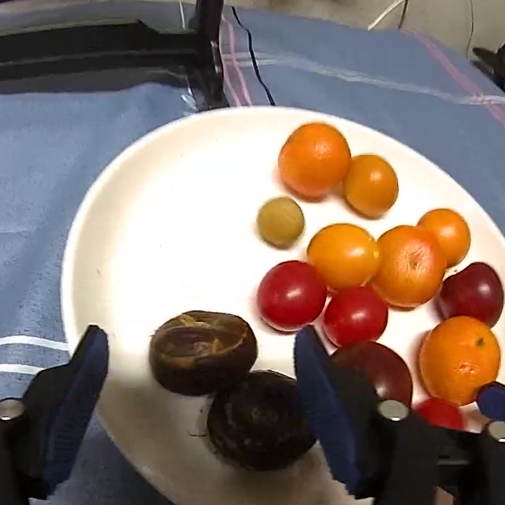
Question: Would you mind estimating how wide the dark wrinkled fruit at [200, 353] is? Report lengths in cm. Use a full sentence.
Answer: From the image, the width of the dark wrinkled fruit at [200, 353] is estimated at 4.0 cm.

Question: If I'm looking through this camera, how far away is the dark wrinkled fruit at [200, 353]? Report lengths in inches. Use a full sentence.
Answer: The dark wrinkled fruit at [200, 353] has a depth from the camera of 5.3 in.

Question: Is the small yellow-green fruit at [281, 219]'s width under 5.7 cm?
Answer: yes

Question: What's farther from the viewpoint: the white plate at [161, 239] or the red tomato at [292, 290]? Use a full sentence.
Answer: Checking the white plate at [161, 239] against the red tomato at [292, 290], the farther from the camera turns out to be the white plate.

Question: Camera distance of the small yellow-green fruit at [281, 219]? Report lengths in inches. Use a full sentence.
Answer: The z-distance from the camera to the small yellow-green fruit at [281, 219] is 7.7 in.

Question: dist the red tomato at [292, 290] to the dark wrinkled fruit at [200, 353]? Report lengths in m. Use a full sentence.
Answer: The red tomato at [292, 290] and the dark wrinkled fruit at [200, 353] are 0.051 m apart.

